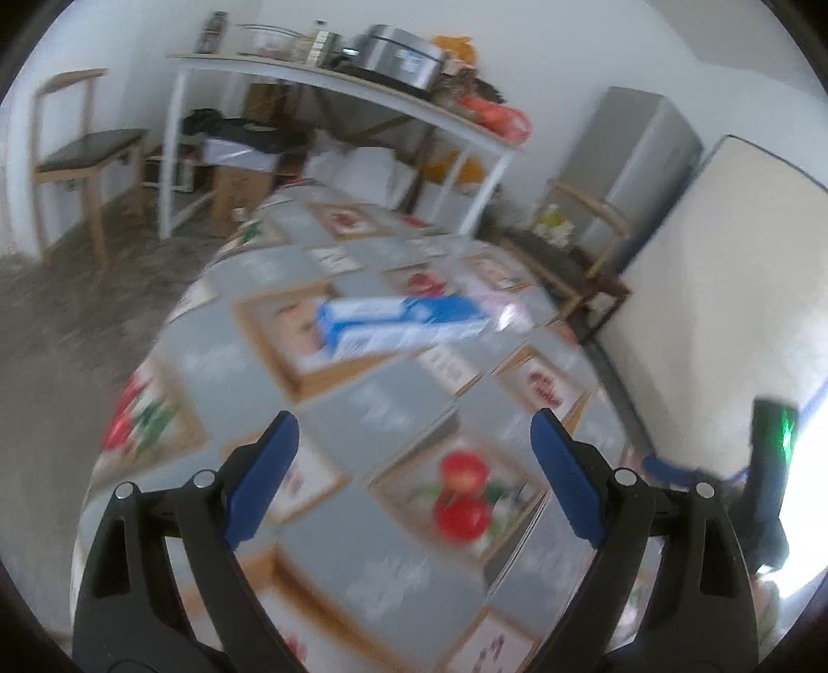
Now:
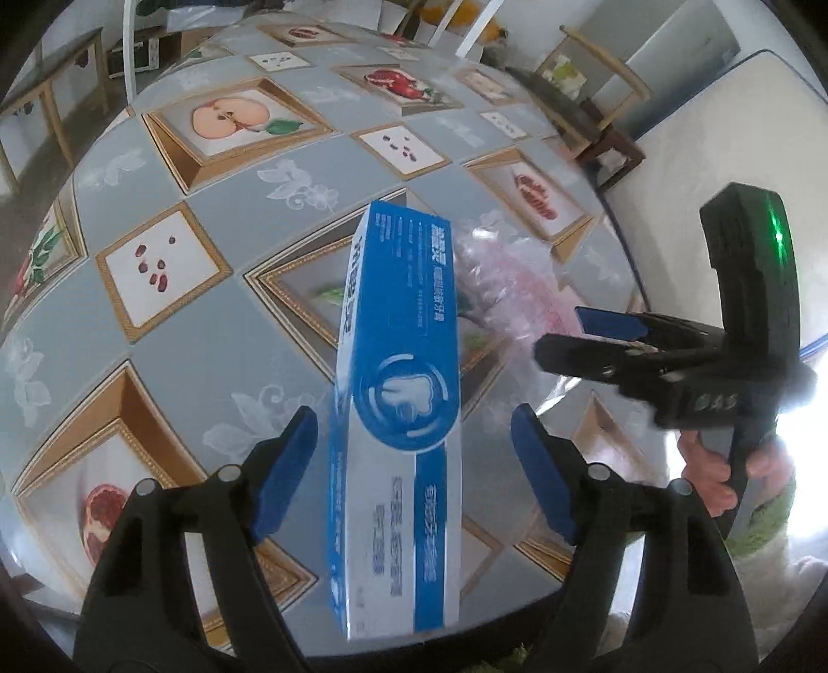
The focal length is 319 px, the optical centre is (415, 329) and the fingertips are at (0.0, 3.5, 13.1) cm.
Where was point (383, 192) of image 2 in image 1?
[443, 412]
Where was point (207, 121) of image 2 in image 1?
[293, 332]
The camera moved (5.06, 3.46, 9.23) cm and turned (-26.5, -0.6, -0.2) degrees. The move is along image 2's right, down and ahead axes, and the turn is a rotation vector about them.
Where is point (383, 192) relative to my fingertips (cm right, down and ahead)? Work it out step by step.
Match in image 1: (443, 412)
Lens distortion: too large to triangulate
Depth by eye ≈ 20.8 cm
Right of the camera ≈ -2.3 cm
Down from the camera ≈ -9.6 cm
From the fingertips = (right, down, depth) − fingertips = (-2.3, -9.6, 20.8) − (0.0, 3.5, 13.1) = (-2.3, -13.1, 7.7) cm
Would closing now pinch that exact spot? no
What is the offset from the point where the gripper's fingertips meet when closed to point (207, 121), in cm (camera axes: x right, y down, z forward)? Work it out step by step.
Match in image 1: (293, 332)
Lens distortion: too large to triangulate
Depth by eye ≈ 17.0 cm
Right of the camera ≈ -16.5 cm
Down from the camera ≈ -16.4 cm
From the fingertips = (right, down, depth) − fingertips = (-16.5, -16.4, 17.0) − (0.0, 3.5, 13.1) = (-16.5, -19.9, 3.9) cm
Would closing now pinch that exact spot? no
